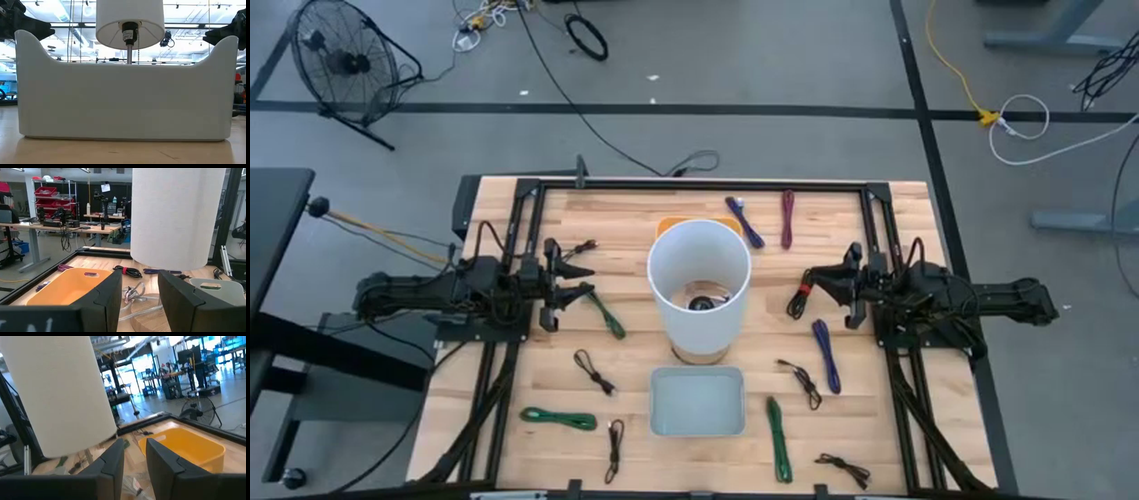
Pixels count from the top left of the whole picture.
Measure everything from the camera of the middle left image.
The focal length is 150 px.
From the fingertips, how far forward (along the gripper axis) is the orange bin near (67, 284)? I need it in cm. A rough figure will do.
28 centimeters
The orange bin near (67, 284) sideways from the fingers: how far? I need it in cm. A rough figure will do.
left: 19 centimeters
